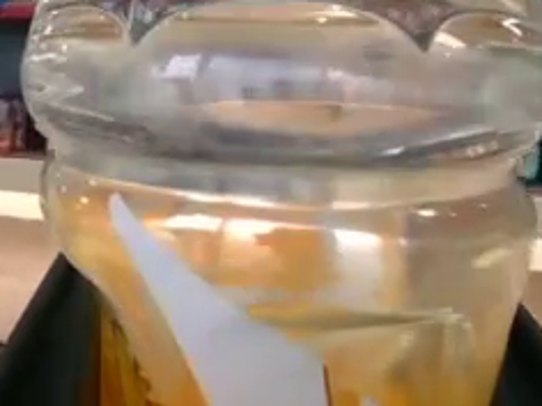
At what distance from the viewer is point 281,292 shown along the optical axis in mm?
83

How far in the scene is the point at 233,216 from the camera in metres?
0.083

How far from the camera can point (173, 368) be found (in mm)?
87

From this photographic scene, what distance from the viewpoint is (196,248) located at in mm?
83

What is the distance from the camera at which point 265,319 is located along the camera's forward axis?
0.274 feet

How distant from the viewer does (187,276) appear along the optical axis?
8.4 centimetres

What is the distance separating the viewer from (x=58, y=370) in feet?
0.290
